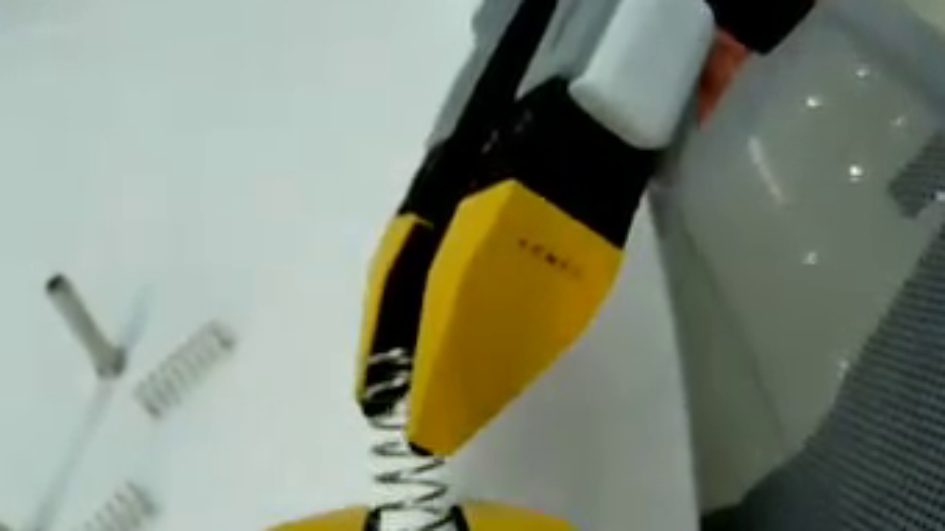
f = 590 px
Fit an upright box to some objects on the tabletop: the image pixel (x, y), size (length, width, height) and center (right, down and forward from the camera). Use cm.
metal pin: [109, 360]; [1.3, 1.1, 5.4]; [-15.8, 3.1, 20.7] cm

